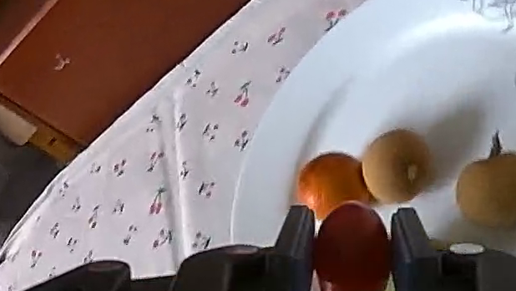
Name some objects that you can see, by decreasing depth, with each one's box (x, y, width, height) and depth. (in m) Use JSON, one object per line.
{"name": "brown round fruit", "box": [296, 152, 75, 70], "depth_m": 0.256}
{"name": "brown round fruit", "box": [361, 129, 72, 75], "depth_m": 0.243}

